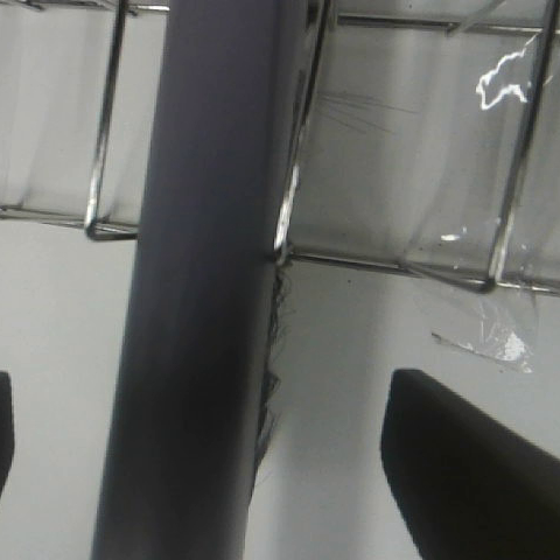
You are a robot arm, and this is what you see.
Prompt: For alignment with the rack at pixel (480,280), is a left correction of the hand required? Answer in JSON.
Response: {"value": false}

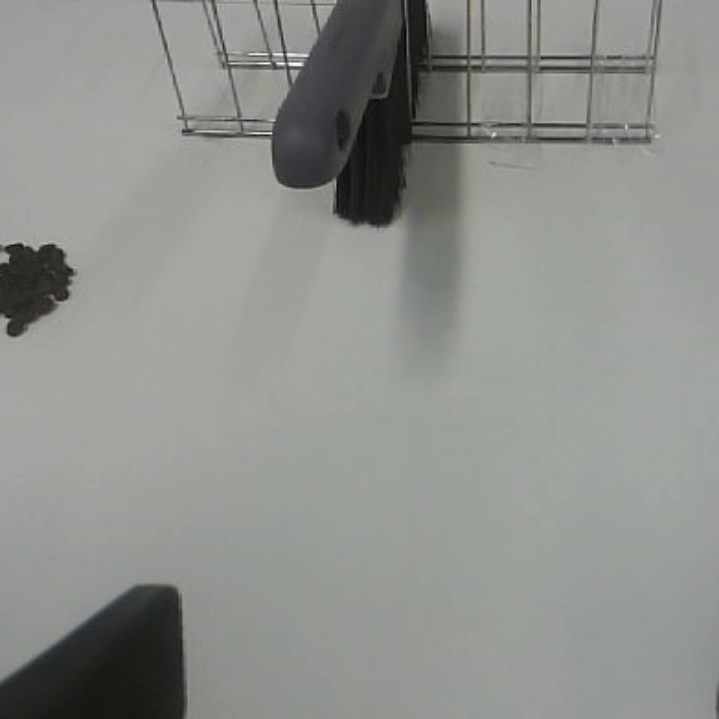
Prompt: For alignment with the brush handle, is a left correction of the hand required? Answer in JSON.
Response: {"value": true}

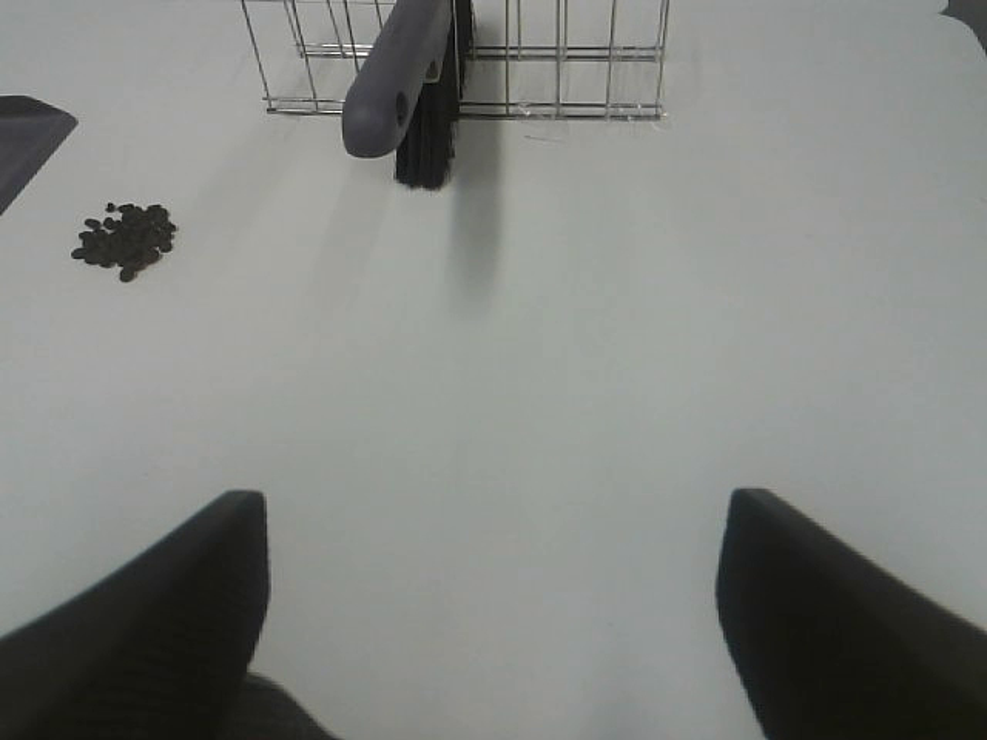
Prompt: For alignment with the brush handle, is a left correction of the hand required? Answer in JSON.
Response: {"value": true}

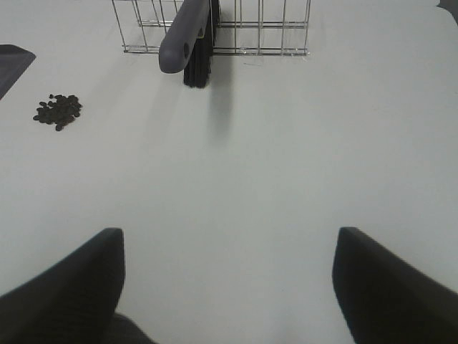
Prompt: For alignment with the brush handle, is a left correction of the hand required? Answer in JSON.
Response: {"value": true}

